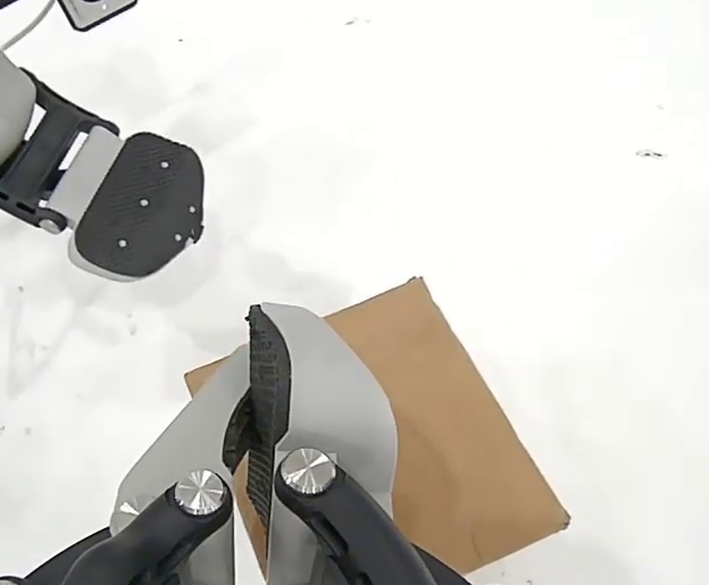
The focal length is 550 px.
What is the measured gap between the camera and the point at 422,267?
10.40 inches

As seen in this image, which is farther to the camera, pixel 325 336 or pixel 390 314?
pixel 390 314

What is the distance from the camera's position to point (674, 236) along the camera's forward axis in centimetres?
25.3

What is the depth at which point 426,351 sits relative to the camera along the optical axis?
0.538 ft

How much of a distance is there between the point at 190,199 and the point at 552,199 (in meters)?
0.166

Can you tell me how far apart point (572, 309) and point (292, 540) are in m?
0.195

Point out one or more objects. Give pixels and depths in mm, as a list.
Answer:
- carton [463, 453]: 152 mm

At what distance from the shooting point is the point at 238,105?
321 mm

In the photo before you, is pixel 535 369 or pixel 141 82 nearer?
pixel 535 369

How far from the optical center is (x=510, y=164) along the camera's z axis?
0.279 m

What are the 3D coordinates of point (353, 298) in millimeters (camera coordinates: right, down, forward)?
(-3, 5, 262)

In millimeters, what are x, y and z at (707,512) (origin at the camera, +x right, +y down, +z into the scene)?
(129, 82, 208)

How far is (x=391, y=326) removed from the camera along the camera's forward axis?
16.7 centimetres

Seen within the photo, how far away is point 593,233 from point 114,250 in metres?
0.205

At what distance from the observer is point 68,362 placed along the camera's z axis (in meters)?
0.271

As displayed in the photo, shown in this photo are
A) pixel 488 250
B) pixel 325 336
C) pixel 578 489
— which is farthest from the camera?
pixel 488 250

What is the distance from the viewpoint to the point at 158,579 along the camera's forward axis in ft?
0.224

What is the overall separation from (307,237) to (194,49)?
0.163 m
